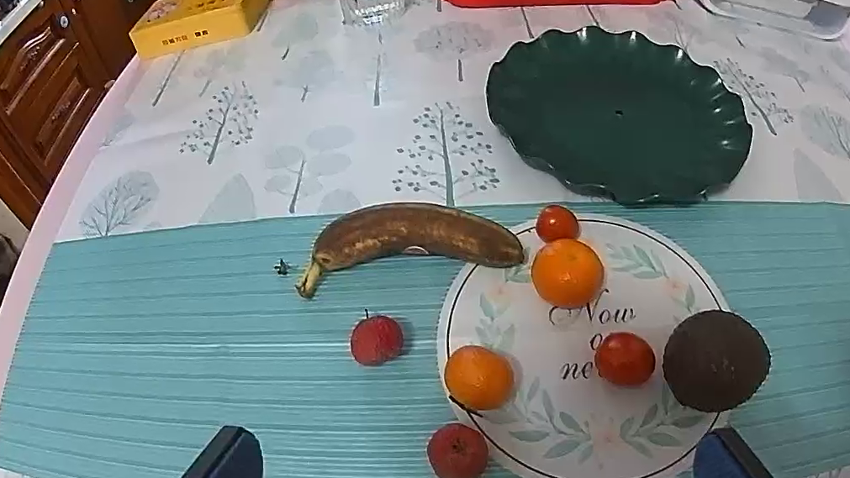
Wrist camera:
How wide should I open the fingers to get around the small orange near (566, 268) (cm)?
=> About 4.7 cm.
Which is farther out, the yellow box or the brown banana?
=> The yellow box.
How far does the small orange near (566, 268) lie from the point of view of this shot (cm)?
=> About 32.1 cm.
